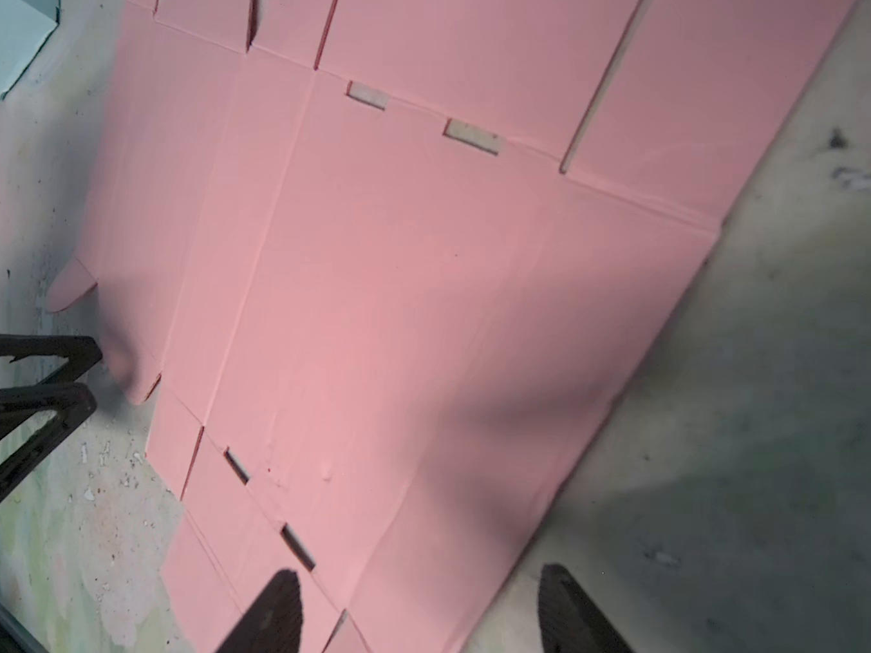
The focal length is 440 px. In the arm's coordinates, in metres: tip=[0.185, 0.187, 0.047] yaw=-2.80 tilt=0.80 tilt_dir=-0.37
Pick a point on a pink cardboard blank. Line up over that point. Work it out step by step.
Pink cardboard blank: pixel (735, 35)
Spot straight below the gripper: (484, 537)
Error right in the picture ≈ 0.058 m
Error up in the picture ≈ 0.109 m
Picture right, in the arm's axes = (cos(yaw), sin(yaw)) = (cos(-2.80), sin(-2.80)) = (-0.942, -0.335)
Picture up, in the arm's axes = (-sin(yaw), cos(yaw)) = (0.335, -0.942)
Move = error right * picture right + error up * picture up = 0.058 * (-0.942, -0.335) + 0.109 * (0.335, -0.942) = (-0.018, -0.122) m
New position = tip + move = (0.185, 0.187) + (-0.018, -0.122) = (0.167, 0.065) m
Length of the move = sqrt((-0.018)^2 + (-0.122)^2) = 0.123 m
Lined up to begin with (within 0.02 m)? 0.123 >= 0.02, so no
